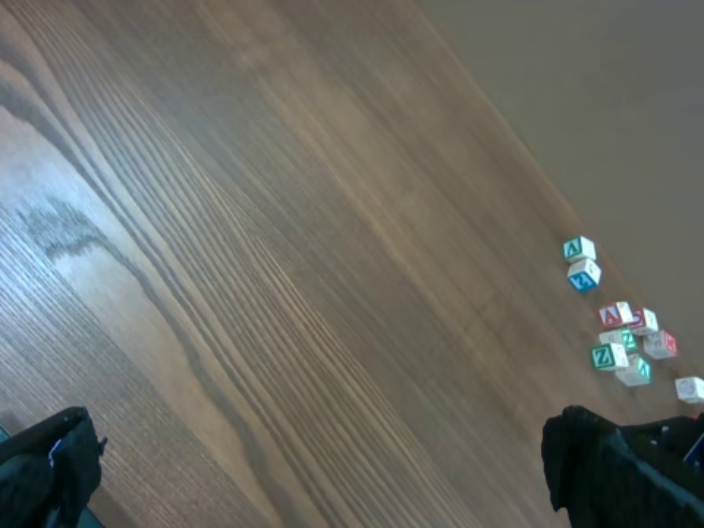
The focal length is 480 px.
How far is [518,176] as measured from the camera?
2.347 feet

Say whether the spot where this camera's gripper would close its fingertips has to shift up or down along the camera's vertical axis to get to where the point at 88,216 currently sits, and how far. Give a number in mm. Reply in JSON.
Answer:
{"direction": "up", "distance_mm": 71}

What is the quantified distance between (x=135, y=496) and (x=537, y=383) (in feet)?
1.464

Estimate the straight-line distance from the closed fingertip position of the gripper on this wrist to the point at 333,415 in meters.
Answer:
0.330

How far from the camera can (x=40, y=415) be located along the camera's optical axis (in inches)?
11.69

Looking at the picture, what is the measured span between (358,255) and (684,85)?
476 mm

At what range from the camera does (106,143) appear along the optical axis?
38.9cm

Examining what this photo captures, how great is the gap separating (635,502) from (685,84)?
70.1 centimetres

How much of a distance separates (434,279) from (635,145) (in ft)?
1.240

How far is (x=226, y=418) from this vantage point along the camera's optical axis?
0.360 metres

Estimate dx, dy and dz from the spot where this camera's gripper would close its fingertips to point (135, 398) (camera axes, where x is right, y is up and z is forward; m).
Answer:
(-0.149, -0.062, 0.236)

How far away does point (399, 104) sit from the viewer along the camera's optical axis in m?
0.624

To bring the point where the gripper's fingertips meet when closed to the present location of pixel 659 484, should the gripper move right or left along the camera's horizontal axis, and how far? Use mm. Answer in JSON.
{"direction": "right", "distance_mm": 48}

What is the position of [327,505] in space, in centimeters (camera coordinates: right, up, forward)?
(-2.0, -19.3, 37.9)

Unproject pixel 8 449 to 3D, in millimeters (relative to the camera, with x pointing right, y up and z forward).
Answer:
(-54, -29, 71)

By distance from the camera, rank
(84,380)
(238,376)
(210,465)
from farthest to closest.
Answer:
(238,376), (210,465), (84,380)

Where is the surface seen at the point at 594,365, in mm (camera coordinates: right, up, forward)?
(322, -136, 645)

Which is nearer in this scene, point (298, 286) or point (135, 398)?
point (135, 398)

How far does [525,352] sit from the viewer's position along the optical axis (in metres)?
0.578

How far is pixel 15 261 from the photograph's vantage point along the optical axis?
32.0 centimetres

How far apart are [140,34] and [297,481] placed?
0.430 m

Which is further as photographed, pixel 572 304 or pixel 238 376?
pixel 572 304

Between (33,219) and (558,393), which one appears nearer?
(33,219)

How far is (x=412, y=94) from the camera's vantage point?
0.648 metres

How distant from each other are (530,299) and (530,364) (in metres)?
0.088

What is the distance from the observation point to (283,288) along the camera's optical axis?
1.410 ft

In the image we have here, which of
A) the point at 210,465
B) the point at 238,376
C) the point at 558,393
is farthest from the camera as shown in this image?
the point at 558,393
